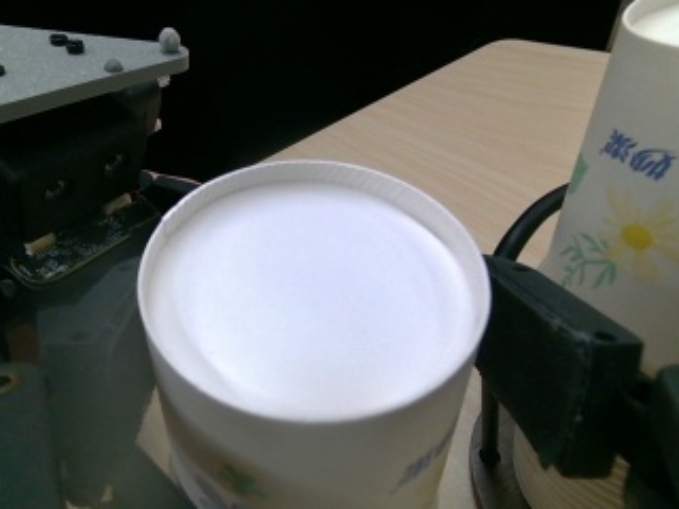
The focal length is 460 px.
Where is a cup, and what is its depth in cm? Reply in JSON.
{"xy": [315, 276], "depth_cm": 7.3}
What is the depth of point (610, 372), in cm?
6.2
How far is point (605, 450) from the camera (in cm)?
6.7
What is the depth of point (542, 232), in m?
0.307
